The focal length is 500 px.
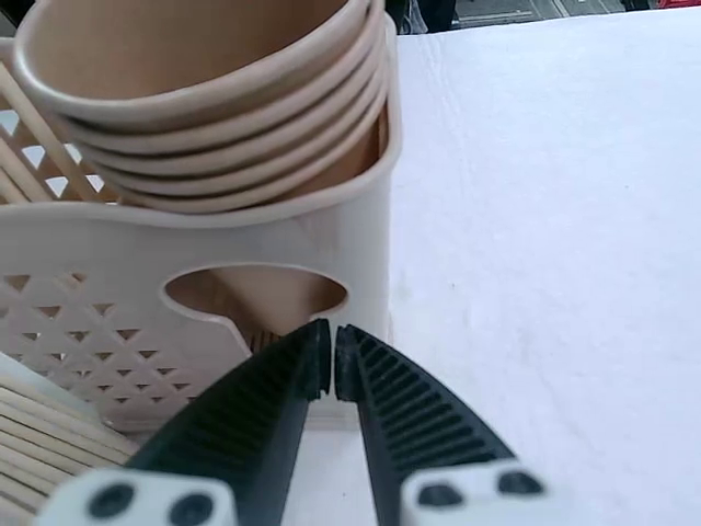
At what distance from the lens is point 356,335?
0.130m

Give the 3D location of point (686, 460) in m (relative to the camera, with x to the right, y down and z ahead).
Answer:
(0.144, 0.087, 0.209)

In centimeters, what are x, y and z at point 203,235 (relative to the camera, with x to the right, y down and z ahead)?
(-3.3, -0.5, 11.5)

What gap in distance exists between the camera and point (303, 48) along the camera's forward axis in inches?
3.29

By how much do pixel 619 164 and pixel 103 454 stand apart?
325 millimetres

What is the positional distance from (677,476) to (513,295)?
103 mm

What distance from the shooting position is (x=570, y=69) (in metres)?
0.361

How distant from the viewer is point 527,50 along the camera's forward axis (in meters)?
0.377

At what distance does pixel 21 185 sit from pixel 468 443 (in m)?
0.159

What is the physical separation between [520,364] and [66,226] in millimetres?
203

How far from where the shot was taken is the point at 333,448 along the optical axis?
225 millimetres

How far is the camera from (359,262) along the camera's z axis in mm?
133

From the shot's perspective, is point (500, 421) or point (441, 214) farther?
point (441, 214)

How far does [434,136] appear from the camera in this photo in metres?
0.334

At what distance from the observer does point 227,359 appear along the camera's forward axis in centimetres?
17.2

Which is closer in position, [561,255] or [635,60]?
[561,255]

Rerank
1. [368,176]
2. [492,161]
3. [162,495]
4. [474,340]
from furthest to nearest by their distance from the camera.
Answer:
1. [492,161]
2. [474,340]
3. [368,176]
4. [162,495]

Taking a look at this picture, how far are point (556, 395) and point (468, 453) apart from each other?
167mm

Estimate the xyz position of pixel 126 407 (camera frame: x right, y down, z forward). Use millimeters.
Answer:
(-91, 64, 208)

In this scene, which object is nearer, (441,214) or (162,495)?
(162,495)

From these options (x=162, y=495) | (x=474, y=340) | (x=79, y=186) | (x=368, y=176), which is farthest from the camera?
(x=474, y=340)

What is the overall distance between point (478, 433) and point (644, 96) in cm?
33.7

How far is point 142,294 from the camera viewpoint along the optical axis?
0.449 feet
